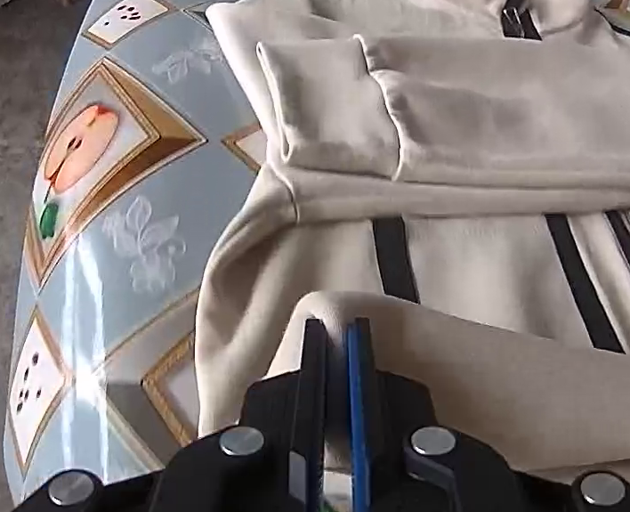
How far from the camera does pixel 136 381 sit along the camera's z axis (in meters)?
0.225

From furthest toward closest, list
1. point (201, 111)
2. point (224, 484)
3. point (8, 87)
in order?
point (8, 87) > point (201, 111) > point (224, 484)

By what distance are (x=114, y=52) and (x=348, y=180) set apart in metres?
0.219

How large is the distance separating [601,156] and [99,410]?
32.7 cm

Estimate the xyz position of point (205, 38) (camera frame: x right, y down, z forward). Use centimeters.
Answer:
(-8.2, -15.8, 37.4)

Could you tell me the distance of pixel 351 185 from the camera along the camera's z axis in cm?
27.4

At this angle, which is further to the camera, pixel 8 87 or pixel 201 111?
pixel 8 87

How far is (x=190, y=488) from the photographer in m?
0.071

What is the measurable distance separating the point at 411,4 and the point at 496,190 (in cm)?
22.1

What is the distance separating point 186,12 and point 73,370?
0.969ft

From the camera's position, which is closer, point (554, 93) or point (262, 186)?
point (262, 186)

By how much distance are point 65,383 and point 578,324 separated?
25.0cm

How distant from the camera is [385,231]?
0.891 feet

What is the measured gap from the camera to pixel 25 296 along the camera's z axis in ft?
0.953

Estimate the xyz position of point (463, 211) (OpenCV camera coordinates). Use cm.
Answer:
(7.9, -2.3, 28.2)

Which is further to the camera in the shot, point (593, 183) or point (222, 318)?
point (593, 183)

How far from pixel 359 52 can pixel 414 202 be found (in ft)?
0.426

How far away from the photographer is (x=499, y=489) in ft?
0.230

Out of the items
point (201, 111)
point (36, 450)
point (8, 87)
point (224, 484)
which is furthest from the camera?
point (8, 87)

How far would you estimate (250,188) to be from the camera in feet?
0.965

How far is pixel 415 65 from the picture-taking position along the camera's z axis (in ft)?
1.144

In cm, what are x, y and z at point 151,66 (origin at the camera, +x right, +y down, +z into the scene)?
(-11.4, -12.9, 35.0)

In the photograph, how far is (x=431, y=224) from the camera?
277mm
